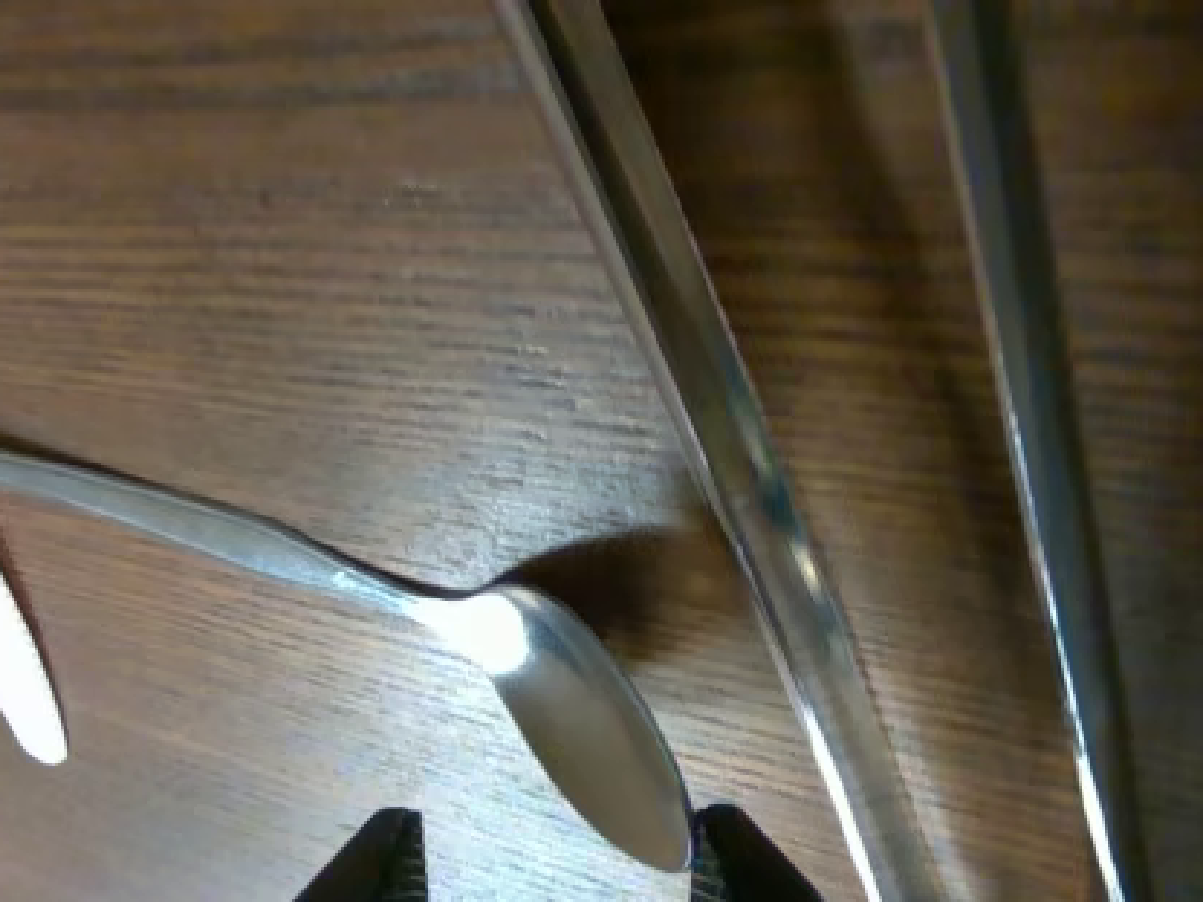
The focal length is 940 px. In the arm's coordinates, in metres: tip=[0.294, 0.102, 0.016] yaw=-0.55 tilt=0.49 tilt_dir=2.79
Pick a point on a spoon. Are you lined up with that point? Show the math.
Spoon: pixel (501, 625)
Going straight down, the gripper lands at: (651, 712)
Error right in the picture ≈ -0.021 m
Error up in the picture ≈ 0.006 m
Picture right, in the arm's axes = (cos(yaw), sin(yaw)) = (cos(-0.55), sin(-0.55)) = (0.853, -0.523)
Picture up, in the arm's axes = (-sin(yaw), cos(yaw)) = (0.523, 0.853)
Move = error right × picture right + error up × picture up = -0.021 × (0.853, -0.523) + 0.006 × (0.523, 0.853) = (-0.015, 0.016) m
New position = tip + move = (0.294, 0.102) + (-0.015, 0.016) = (0.279, 0.118) m
Length of the move = √((-0.015)² + 0.016²) = 0.022 m
Lined up (within 0.02 m)? 0.022 ≥ 0.02, so no
